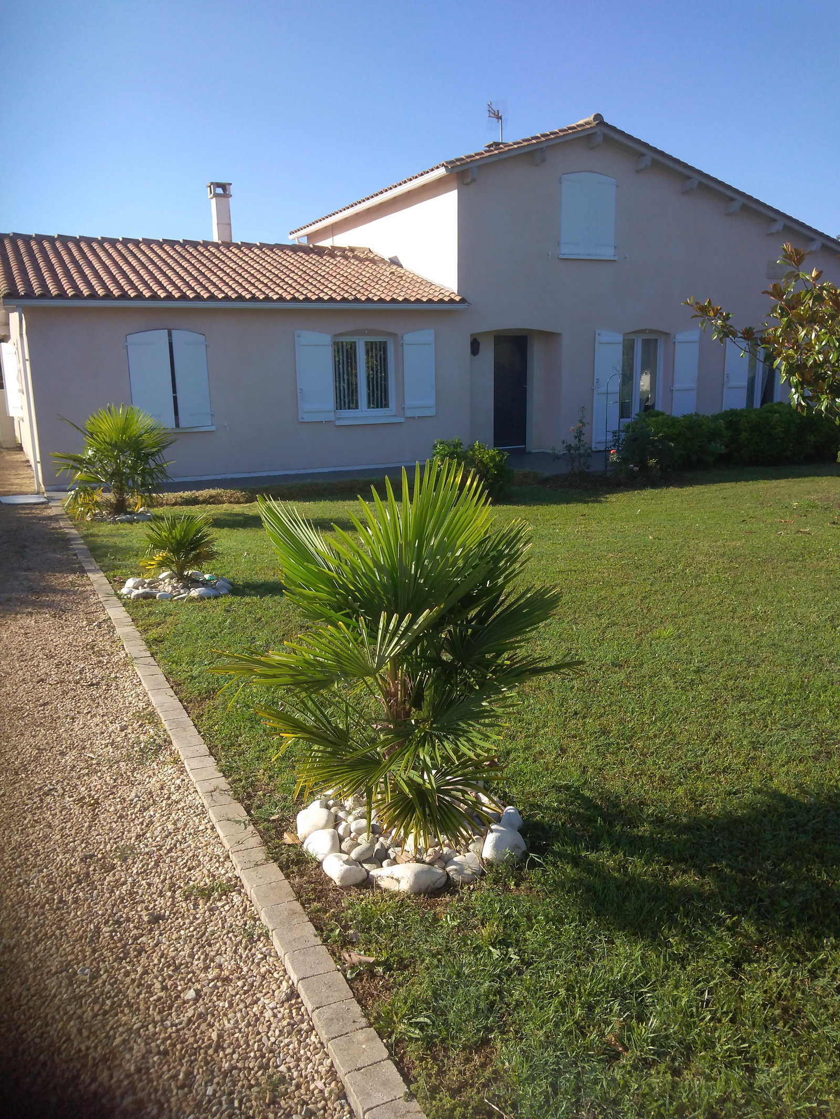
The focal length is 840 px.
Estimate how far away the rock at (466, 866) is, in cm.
311.4
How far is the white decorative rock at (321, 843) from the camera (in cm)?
290.2
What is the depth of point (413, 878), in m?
3.021
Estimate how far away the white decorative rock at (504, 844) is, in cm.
286.6
